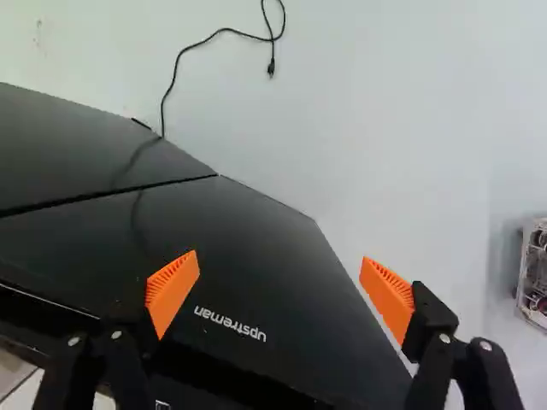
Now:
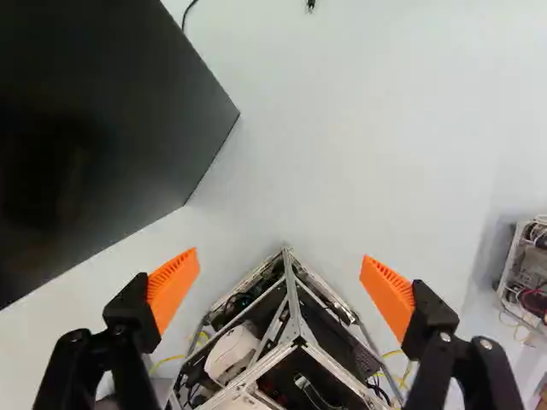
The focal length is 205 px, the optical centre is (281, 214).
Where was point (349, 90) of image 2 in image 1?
[321, 138]
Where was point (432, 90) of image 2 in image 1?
[403, 120]
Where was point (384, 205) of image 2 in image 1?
[378, 235]
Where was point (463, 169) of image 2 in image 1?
[453, 186]
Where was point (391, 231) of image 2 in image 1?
[390, 258]
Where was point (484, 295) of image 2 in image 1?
[504, 303]
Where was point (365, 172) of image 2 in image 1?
[353, 208]
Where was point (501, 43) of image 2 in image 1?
[469, 57]
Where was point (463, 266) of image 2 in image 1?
[475, 279]
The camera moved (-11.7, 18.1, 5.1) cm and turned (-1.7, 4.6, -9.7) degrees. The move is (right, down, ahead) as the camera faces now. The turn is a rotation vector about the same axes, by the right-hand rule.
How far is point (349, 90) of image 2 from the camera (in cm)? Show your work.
Match in image 1: (321, 138)
Lens distortion: small
With the camera's turn undone = (321, 138) rotated by (1.7, -4.6, 9.7) degrees = (317, 139)
Disparity in y = 139 - 90 = 49 px
Pixels from centre = 139 - 214 = -75 px
Depth = (focal length × move down - pixels from centre × move ahead) / disparity = (205 × 18.1 - (-75) × 5.1) / 49 = (3710.5 - (-382.5)) / 49 = 4093 / 49 = 83.5 cm
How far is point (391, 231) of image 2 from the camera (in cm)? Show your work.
Match in image 1: (390, 258)
Lens distortion: small
With the camera's turn undone = (390, 258) rotated by (1.7, -4.6, 9.7) degrees = (361, 266)
Disparity in y = 266 - 231 = 35 px
Pixels from centre = 266 - 214 = 52 px
Depth = (focal length × move down - pixels from centre × move ahead) / disparity = (205 × 18.1 - 52 × 5.1) / 35 = (3710.5 - 265.2) / 35 = 3445.3 / 35 = 98.4 cm
